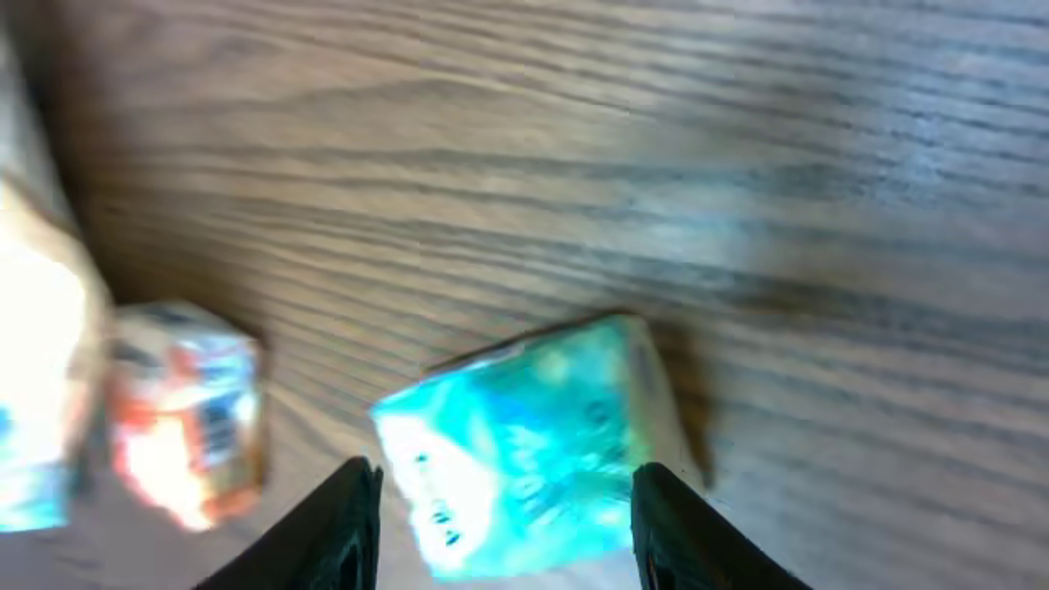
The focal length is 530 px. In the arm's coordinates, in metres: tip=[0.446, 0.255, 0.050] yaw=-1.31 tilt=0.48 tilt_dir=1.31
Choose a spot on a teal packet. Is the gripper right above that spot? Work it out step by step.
Teal packet: pixel (518, 436)
Going straight down, the gripper lands at: (567, 430)
Error right in the image ≈ -0.010 m
Error up in the image ≈ -0.003 m
Image right, in the arm's axes = (cos(yaw), sin(yaw)) = (cos(-1.31), sin(-1.31)) = (0.258, -0.966)
Image up, in the arm's axes = (-sin(yaw), cos(yaw)) = (0.966, 0.258)
Move = error right · image right + error up · image up = -0.010 · (0.258, -0.966) + (-0.003) · (0.966, 0.258) = (-0.005, 0.009) m
Goal = tip + move = (0.446, 0.255) + (-0.005, 0.009) = (0.441, 0.264) m
Length of the move = √((-0.005)² + 0.009²) = 0.010 m
Lined up (within 0.02 m)? 0.010 < 0.02, so yes
